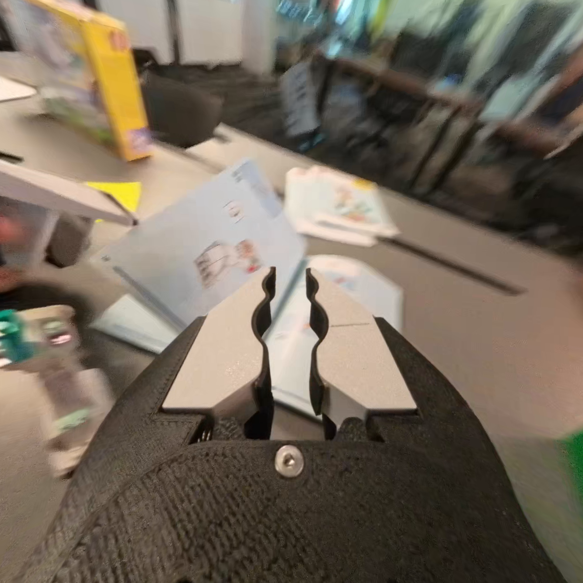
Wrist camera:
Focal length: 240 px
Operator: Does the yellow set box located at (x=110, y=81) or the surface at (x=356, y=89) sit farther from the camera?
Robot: The surface at (x=356, y=89).
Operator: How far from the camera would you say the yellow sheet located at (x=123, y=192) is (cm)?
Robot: Around 31 centimetres.
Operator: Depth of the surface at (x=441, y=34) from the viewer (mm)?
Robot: Around 2093 millimetres.
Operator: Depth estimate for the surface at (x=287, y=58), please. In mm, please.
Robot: Around 4438 millimetres.
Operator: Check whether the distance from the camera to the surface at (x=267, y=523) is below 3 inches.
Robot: Yes.
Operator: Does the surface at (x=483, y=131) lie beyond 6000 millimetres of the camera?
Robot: No.
